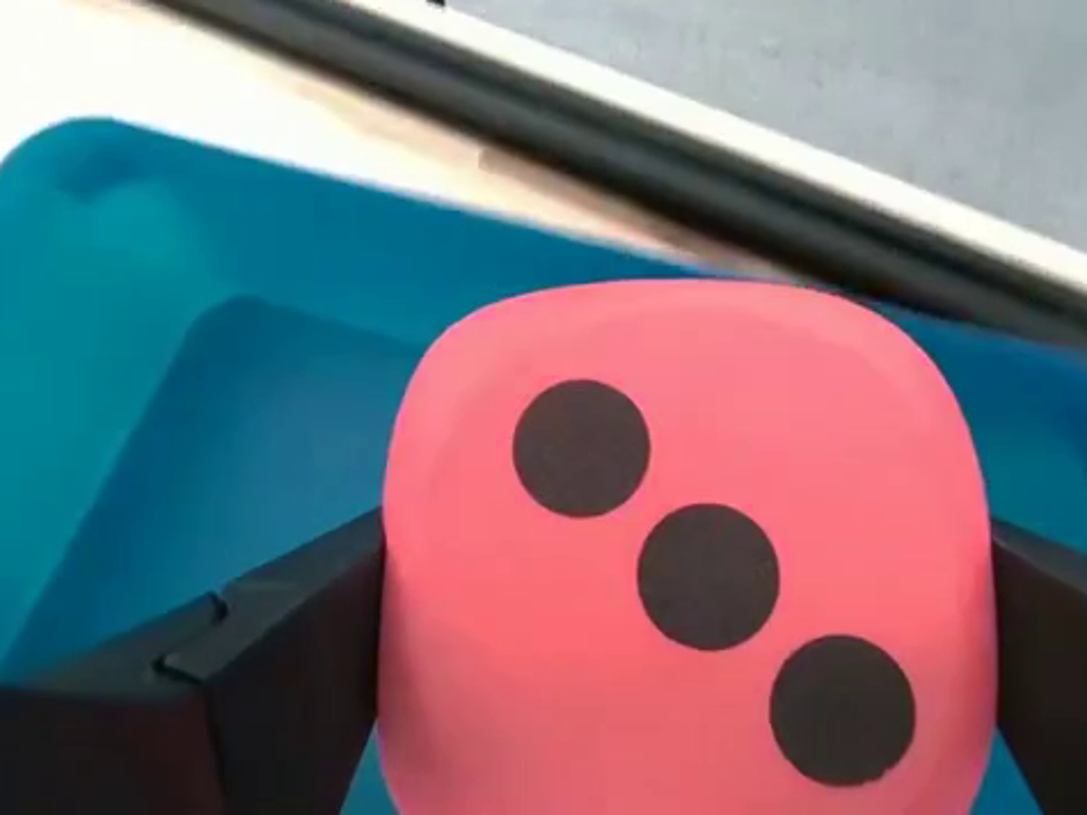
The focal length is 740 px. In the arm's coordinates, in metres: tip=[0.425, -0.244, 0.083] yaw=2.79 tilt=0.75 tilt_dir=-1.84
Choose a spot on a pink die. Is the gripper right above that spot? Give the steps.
Pink die: at (689, 578)
Spot straight below the gripper: (679, 532)
Gap right in the picture ~ 0.001 m
Gap up in the picture ~ -0.010 m
Picture right, in the arm's axes = (cos(yaw), sin(yaw)) = (cos(2.79), sin(2.79)) = (-0.939, 0.344)
Picture up, in the arm's axes = (-sin(yaw), cos(yaw)) = (-0.344, -0.939)
Move = gap right * picture right + gap up * picture up = 0.001 * (-0.939, 0.344) + (-0.010) * (-0.344, -0.939) = (0.003, 0.010) m
Goal = tip + move = (0.425, -0.244) + (0.003, 0.010) = (0.428, -0.234) m
Distance to move = sqrt(0.003**2 + 0.010**2) = 0.010 m
Lined up (within 0.02 m)? 0.010 < 0.02, so yes
